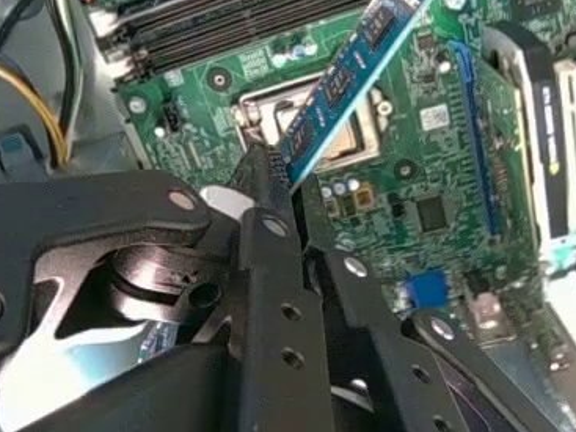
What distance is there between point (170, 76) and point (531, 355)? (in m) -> Best guess: 0.226 m.
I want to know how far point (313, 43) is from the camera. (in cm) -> That's 29.5 cm.
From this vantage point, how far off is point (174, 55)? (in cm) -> Approximately 29.2 cm.
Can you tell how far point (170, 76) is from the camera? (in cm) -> About 30.1 cm from the camera.
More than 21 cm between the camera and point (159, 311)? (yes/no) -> no
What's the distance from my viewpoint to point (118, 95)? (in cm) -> Somewhere near 31.4 cm.
